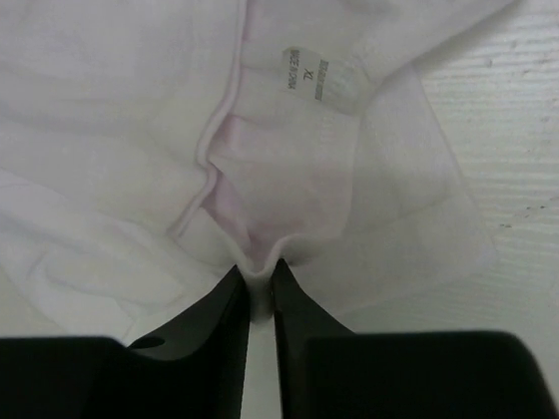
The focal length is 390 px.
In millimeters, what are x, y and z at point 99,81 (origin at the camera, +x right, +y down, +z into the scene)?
(-81, -57, 174)

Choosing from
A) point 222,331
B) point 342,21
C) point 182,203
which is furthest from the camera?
point 182,203

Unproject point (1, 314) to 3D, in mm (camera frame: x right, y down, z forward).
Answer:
(-175, 66, 241)

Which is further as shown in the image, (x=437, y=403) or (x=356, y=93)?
(x=356, y=93)

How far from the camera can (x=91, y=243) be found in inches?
7.53

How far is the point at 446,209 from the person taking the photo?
5.58 inches

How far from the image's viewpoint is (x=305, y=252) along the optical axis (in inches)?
6.35

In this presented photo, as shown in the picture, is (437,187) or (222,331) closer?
(222,331)

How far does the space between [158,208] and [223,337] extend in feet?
0.37

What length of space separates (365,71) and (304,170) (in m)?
0.04

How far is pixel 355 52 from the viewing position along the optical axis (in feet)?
0.45

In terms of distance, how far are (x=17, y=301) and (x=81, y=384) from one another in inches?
9.89

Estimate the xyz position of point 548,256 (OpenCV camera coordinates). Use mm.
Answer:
(92, 16, 134)

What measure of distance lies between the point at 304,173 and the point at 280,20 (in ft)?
0.19

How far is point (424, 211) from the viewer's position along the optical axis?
0.14 metres

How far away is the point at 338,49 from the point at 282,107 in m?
0.03

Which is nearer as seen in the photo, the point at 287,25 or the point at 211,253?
the point at 287,25

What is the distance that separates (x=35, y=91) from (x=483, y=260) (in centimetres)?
20.9

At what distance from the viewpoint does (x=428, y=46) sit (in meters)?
0.13

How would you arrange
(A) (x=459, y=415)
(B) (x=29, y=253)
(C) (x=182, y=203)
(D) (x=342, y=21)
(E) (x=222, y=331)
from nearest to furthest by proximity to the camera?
(A) (x=459, y=415), (E) (x=222, y=331), (D) (x=342, y=21), (C) (x=182, y=203), (B) (x=29, y=253)

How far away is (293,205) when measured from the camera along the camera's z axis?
0.16 meters

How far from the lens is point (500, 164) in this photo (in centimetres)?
13.5

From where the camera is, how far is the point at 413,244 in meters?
0.15
